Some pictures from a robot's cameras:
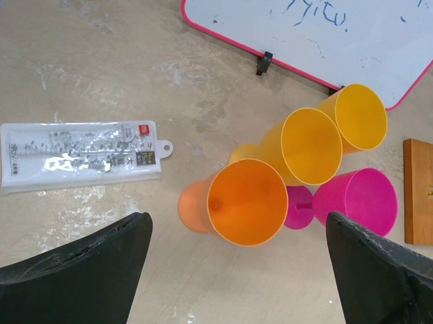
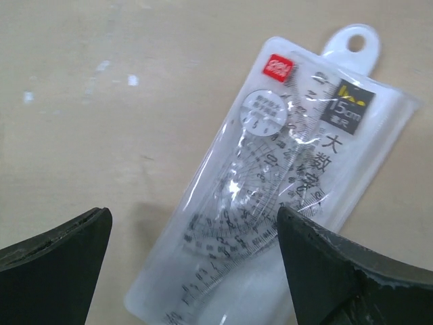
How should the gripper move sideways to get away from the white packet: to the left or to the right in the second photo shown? left
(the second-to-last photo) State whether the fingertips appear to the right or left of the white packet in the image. right
